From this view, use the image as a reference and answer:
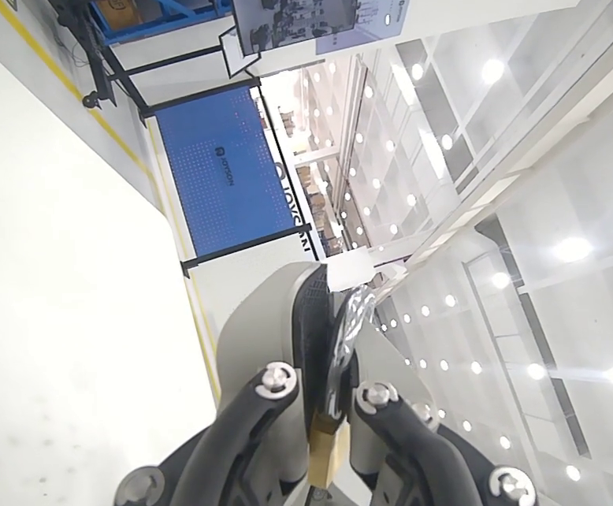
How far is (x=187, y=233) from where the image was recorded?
11.398 ft

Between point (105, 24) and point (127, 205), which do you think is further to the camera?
point (105, 24)

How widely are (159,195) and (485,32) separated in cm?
388.3

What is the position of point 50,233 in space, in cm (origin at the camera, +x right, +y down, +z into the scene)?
(-22.4, -1.7, 34.3)

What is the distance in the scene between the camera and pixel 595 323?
12.338 feet

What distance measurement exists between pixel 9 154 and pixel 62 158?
0.090 meters

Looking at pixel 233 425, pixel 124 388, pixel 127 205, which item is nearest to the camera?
pixel 233 425

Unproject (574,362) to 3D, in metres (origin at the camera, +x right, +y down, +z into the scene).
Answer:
(3.149, 1.263, 4.016)

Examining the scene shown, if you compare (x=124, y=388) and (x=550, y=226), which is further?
(x=550, y=226)

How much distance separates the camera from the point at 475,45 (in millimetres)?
4424

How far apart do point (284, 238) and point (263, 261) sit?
0.274 meters

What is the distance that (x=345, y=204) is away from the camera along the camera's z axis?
691.0 cm

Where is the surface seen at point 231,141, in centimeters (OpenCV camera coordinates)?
(-68.6, -101.4, 365.3)

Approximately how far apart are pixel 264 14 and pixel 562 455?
5760 millimetres

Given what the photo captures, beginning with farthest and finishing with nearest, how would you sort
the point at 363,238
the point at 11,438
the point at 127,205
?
the point at 363,238
the point at 127,205
the point at 11,438

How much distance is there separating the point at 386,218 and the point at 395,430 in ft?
22.405

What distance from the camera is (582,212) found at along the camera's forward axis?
379.1cm

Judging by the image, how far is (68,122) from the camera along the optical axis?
2152mm

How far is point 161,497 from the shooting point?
0.069m

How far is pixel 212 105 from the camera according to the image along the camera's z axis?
3751 millimetres

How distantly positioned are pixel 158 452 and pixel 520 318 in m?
5.340

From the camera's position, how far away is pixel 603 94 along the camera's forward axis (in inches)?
132.47
